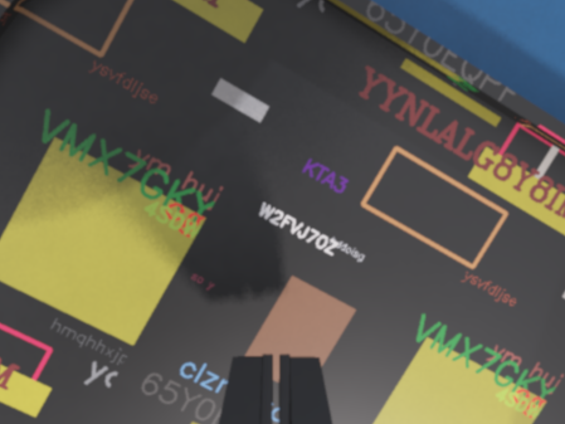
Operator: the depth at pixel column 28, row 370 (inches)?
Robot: 5.0
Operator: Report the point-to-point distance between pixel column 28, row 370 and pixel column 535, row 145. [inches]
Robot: 3.9
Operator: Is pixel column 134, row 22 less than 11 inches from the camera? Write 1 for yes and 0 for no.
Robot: 1
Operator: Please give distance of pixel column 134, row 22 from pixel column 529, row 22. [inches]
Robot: 2.7
